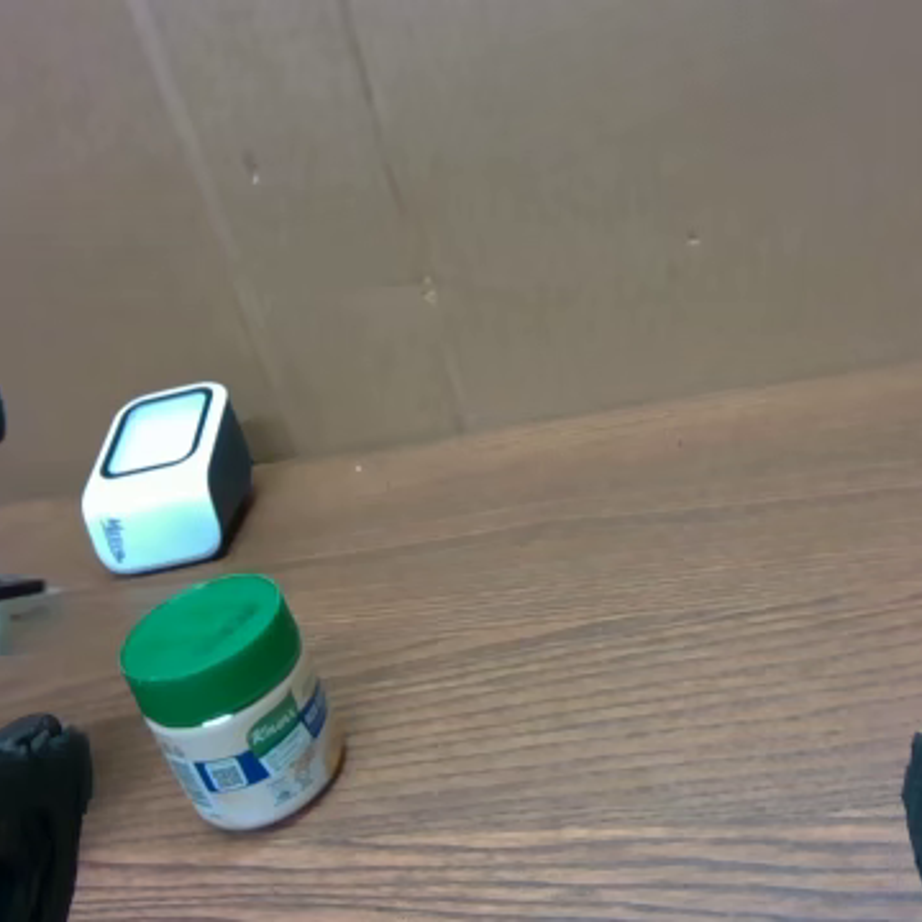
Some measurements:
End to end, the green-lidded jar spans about 10.0 cm.
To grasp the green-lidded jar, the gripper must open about 6.3 cm.
